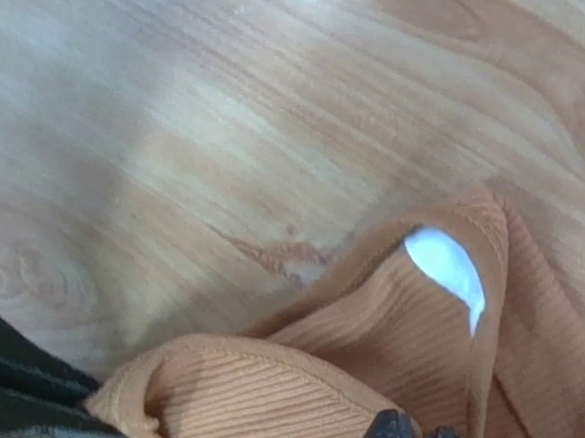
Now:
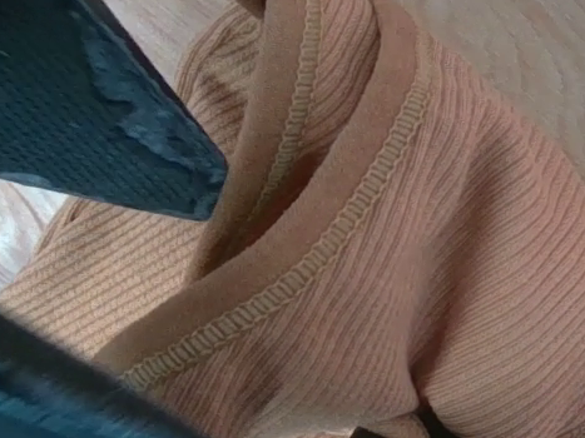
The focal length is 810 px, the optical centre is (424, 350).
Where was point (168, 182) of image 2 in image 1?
moved
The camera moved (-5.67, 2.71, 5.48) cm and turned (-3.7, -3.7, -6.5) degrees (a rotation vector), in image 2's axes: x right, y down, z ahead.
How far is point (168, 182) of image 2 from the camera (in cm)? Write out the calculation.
Same point in image 1: it moved, so can't triangulate
Depth by eye ≈ 11.4 cm
